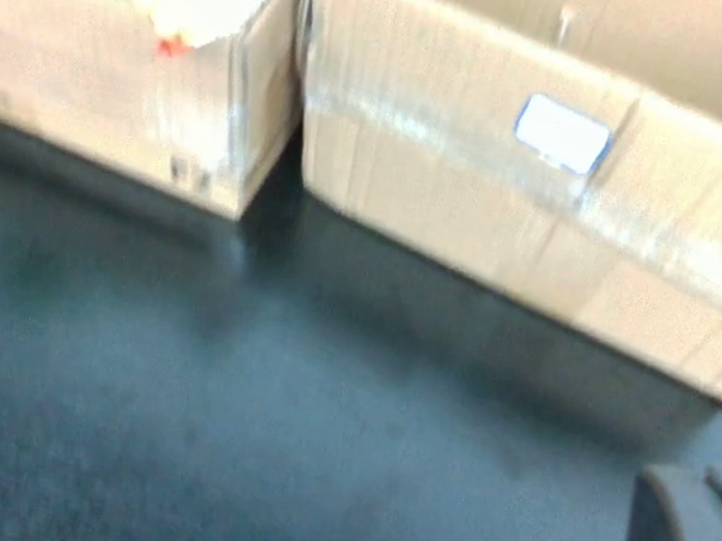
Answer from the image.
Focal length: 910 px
**Which is farther from the spot the photo was taken from, the spot at x=662, y=169 or the spot at x=468, y=244?**
the spot at x=468, y=244

**Please estimate how far the spot at x=472, y=374 lies from the spot at x=715, y=174.**
approx. 18.2 centimeters

**Need to know the nearer one: the spot at x=17, y=174 or the spot at x=516, y=21.**
the spot at x=17, y=174

**What's the camera depth reading for the spot at x=715, y=174?**
approx. 36.9 centimeters

**Find the distance between the spot at x=516, y=21 and the spot at x=704, y=23.**
approx. 11.9 centimeters

**What distance separates the spot at x=704, y=23 from the camera?**
approx. 54.5 centimeters

**Distance of the spot at x=468, y=244 relative to the spot at x=17, y=174?**
approx. 26.3 centimeters

**i need the depth for the spot at x=472, y=374**
approx. 50.3 centimeters

